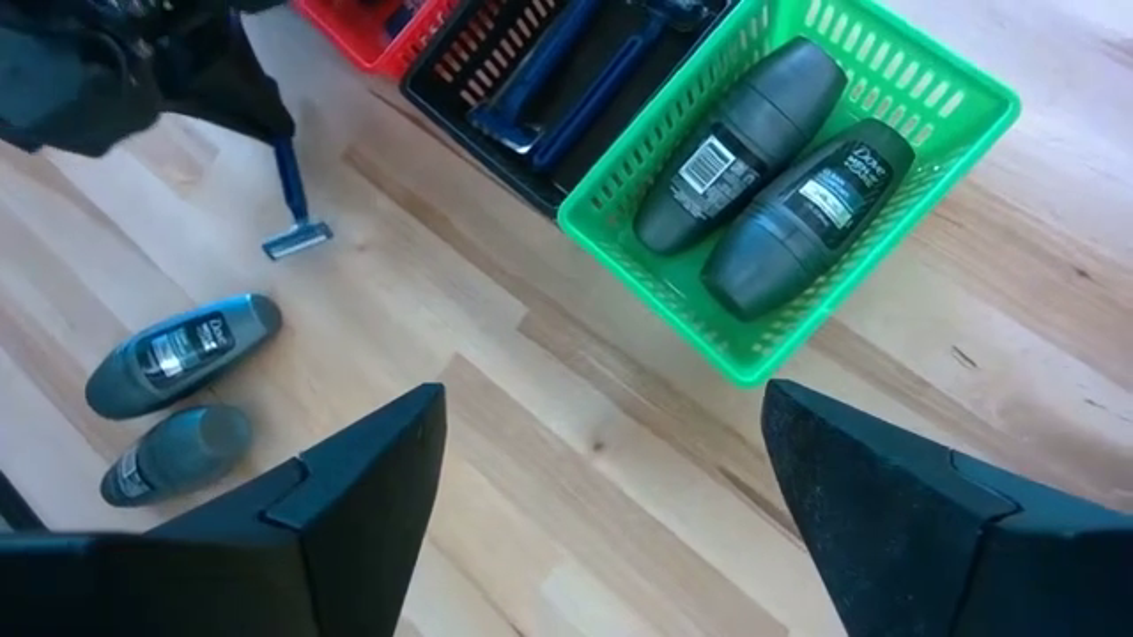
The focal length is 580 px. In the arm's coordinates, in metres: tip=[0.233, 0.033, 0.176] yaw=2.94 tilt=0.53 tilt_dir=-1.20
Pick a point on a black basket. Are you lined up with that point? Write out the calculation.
Black basket: pixel (464, 75)
Where the gripper would land: (698, 382)
Gap right in the picture ≈ -0.116 m
Gap up in the picture ≈ 0.160 m
Picture right, in the arm's axes = (cos(yaw), sin(yaw)) = (cos(2.94), sin(2.94)) = (-0.980, 0.200)
Picture up, in the arm's axes = (-sin(yaw), cos(yaw)) = (-0.200, -0.980)
Move = gap right × picture right + gap up × picture up = -0.116 × (-0.980, 0.200) + 0.160 × (-0.200, -0.980) = (0.082, -0.180) m
Target = tip + move = (0.233, 0.033) + (0.082, -0.180) = (0.315, -0.147) m
Distance to move = √(0.082² + (-0.180)²) = 0.198 m
Lined up (within 0.02 m)? 0.198 ≥ 0.02, so no
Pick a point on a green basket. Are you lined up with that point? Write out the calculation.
Green basket: pixel (921, 108)
Where the gripper would land: (698, 382)
Gap right in the picture ≈ 0.098 m
Gap up in the picture ≈ 0.119 m
Picture right, in the arm's axes = (cos(yaw), sin(yaw)) = (cos(2.94), sin(2.94)) = (-0.980, 0.200)
Picture up, in the arm's axes = (-sin(yaw), cos(yaw)) = (-0.200, -0.980)
Move = gap right × picture right + gap up × picture up = 0.098 × (-0.980, 0.200) + 0.119 × (-0.200, -0.980) = (-0.120, -0.097) m
Target = tip + move = (0.233, 0.033) + (-0.120, -0.097) = (0.113, -0.064) m
Distance to move = √((-0.120)² + (-0.097)²) = 0.154 m
Lined up (within 0.02 m)? 0.154 ≥ 0.02, so no
